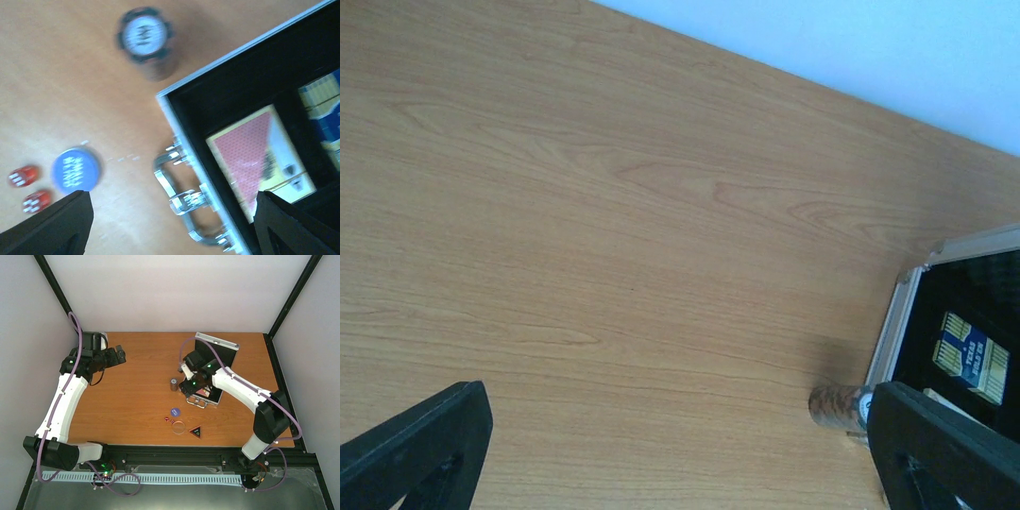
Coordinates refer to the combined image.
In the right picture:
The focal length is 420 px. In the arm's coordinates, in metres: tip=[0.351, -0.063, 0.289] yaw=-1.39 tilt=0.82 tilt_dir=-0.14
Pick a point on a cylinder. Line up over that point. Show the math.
Cylinder: pixel (838, 406)
Spot straight below the gripper: (572, 402)
Offset right in the picture: about 0.227 m
Offset up in the picture: about -0.003 m
Picture right, in the arm's axes = (cos(yaw), sin(yaw)) = (cos(-1.39), sin(-1.39)) = (0.180, -0.984)
Picture up, in the arm's axes = (-sin(yaw), cos(yaw)) = (0.984, 0.180)
Move = offset right * picture right + offset up * picture up = 0.227 * (0.180, -0.984) + (-0.003) * (0.984, 0.180) = (0.038, -0.224) m
New position = tip + move = (0.351, -0.063) + (0.038, -0.224) = (0.389, -0.287) m
Distance to move = sqrt(0.038^2 + (-0.224)^2) = 0.227 m
Lined up before the move (within 0.02 m)? 0.227 >= 0.02, so no
